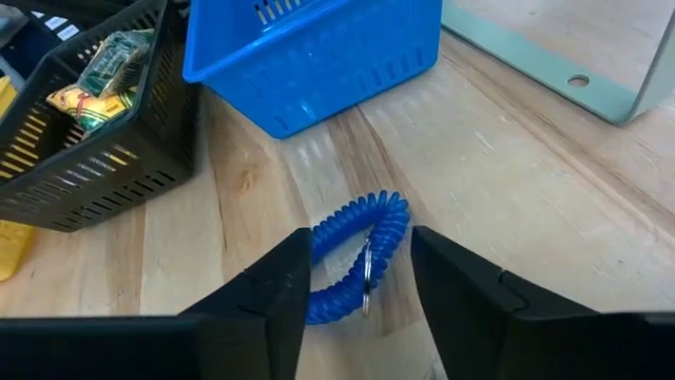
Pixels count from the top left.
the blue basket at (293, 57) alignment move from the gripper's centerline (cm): left 3, then up 6
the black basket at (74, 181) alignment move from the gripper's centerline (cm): left 13, then up 0
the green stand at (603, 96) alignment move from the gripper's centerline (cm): right 9, then up 4
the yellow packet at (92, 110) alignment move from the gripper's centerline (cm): left 14, then up 3
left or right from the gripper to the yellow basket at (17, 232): left
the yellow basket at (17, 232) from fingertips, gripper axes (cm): left 20, then down 4, then forward 9
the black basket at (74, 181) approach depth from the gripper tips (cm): 6
